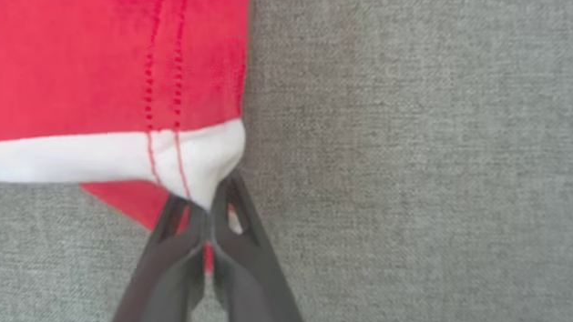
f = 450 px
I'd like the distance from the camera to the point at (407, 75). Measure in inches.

Close to 4.3 in.

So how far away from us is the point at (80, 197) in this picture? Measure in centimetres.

I'd estimate 11.6 cm.

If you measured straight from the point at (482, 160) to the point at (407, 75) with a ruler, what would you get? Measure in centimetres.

My estimate is 2.6 cm.

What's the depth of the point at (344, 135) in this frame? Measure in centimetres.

Somewhere near 11.2 cm.

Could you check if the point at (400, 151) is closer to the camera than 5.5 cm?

no

